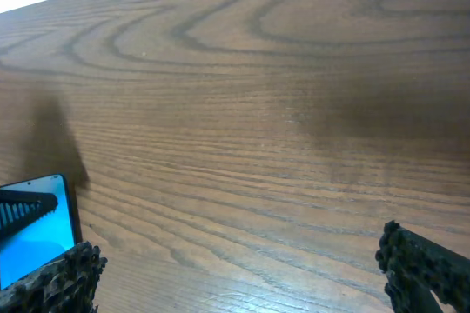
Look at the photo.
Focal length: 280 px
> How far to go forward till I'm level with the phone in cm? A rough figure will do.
about 17 cm
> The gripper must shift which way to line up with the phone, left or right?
left
